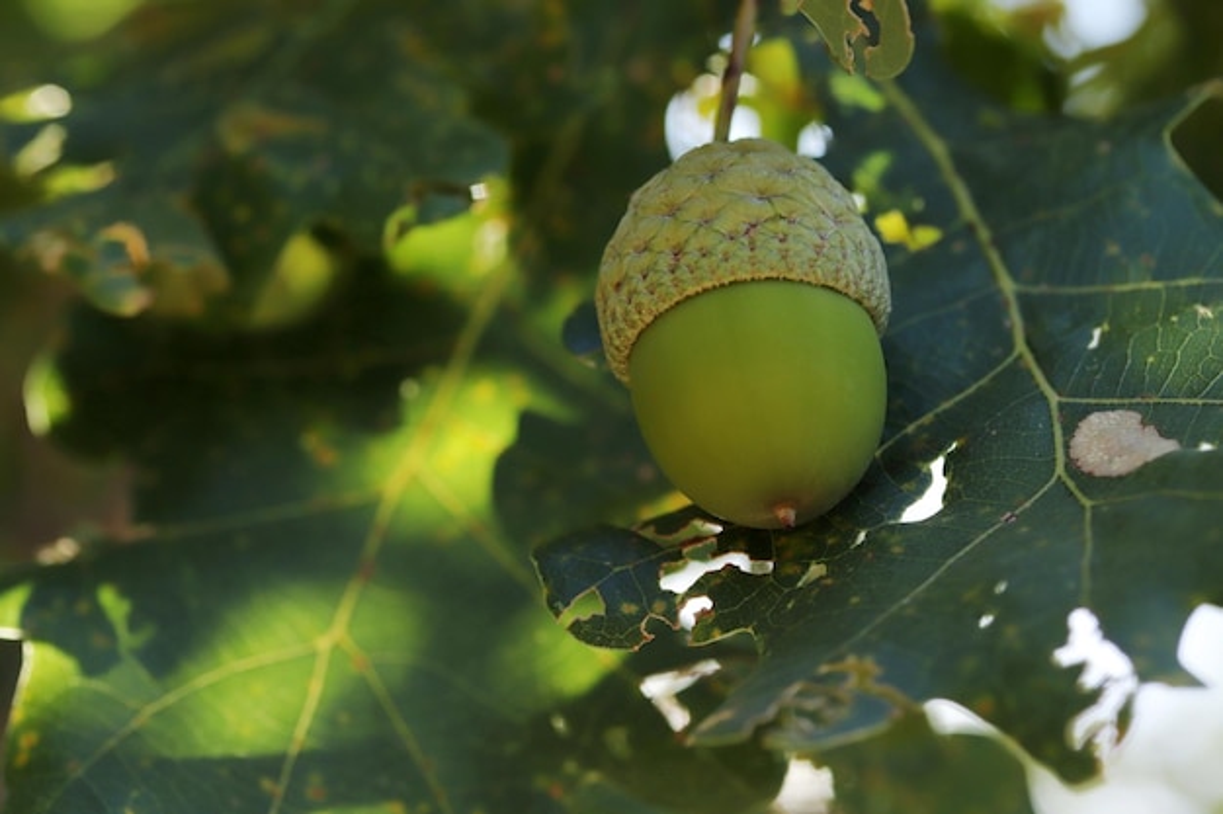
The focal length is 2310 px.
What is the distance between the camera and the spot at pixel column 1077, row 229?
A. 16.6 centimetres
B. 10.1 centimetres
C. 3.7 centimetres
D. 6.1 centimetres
A
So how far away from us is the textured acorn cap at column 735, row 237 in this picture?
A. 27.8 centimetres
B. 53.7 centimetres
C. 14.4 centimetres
C
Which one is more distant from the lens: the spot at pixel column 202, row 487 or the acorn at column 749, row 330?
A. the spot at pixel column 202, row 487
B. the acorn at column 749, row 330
A
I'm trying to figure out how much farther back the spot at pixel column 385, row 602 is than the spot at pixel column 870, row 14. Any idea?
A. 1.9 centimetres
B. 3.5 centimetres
B
